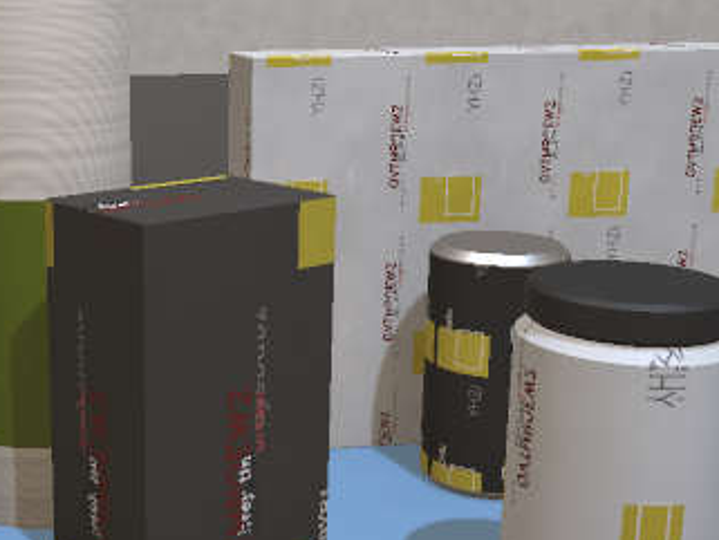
viewer distance to the spot at pixel (249,462): 487 mm
the jar located at (619,462) distance to camera: 435 mm
the bottle located at (19,151) camera depth: 497 mm
the spot at pixel (211,169) z-depth: 1477 mm
